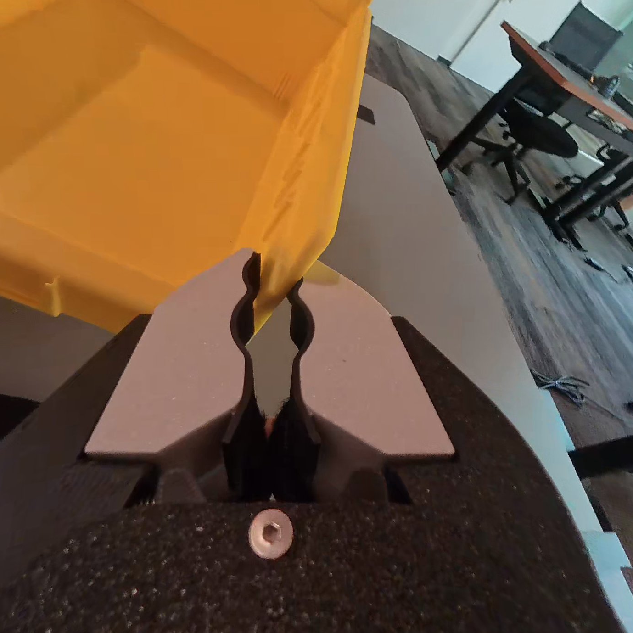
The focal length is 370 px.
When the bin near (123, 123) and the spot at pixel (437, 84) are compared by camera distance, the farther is the spot at pixel (437, 84).
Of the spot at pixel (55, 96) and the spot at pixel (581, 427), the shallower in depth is the spot at pixel (55, 96).
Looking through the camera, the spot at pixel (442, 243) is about 40.3 centimetres away.
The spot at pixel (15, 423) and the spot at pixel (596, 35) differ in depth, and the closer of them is the spot at pixel (15, 423).
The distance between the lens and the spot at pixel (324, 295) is 10.3 centimetres.
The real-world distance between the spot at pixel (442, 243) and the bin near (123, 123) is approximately 32.1 centimetres.
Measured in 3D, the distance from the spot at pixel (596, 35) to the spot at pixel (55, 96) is 324.0 centimetres.
